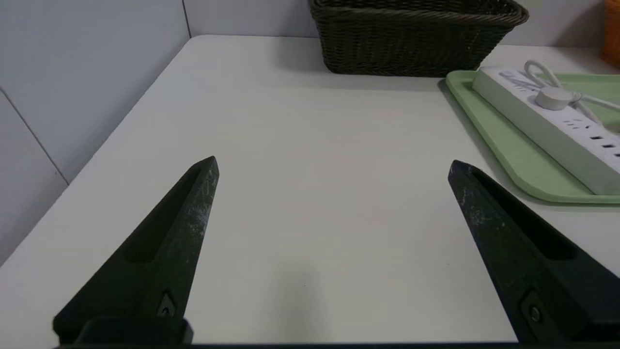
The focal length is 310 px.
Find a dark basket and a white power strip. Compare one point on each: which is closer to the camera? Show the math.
Dark basket: at (408, 38), depth ≈ 42.3 cm
White power strip: at (582, 146), depth ≈ 30.2 cm
Comparison: 30.2 < 42.3
Closer: white power strip
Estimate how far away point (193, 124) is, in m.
0.37
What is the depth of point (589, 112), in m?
0.35
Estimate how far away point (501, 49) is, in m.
0.58
